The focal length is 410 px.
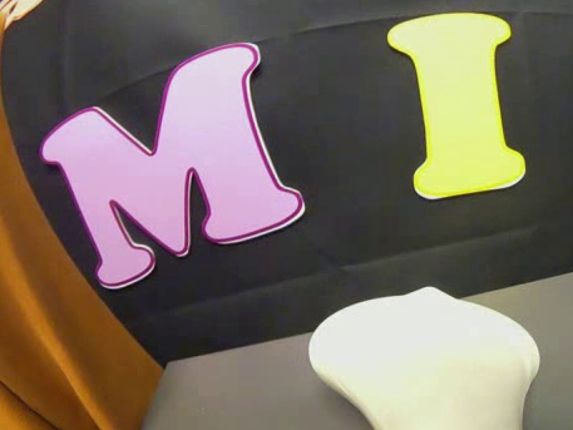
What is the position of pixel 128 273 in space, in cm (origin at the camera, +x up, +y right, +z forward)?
(-9.1, -27.7, 66.0)

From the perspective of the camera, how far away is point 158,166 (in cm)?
60.1

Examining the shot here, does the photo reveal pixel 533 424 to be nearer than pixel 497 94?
Yes

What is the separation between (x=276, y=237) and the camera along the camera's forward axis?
0.629 metres

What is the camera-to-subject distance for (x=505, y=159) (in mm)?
555

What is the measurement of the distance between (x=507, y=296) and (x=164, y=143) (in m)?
0.523

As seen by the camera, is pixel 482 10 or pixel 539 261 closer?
pixel 482 10

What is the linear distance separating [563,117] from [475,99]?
151 mm

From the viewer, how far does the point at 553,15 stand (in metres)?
0.465

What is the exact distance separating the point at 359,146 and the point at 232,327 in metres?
0.400

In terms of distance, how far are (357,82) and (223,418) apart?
488 millimetres

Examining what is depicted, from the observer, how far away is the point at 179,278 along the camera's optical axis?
66.3 cm

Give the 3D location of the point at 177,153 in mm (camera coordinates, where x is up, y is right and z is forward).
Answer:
(107, -168, 593)

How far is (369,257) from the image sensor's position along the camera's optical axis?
63.3 centimetres

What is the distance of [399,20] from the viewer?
506 mm

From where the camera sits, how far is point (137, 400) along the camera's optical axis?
259 mm

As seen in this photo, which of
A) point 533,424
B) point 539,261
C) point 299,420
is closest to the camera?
point 533,424

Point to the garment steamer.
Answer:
[439, 399]
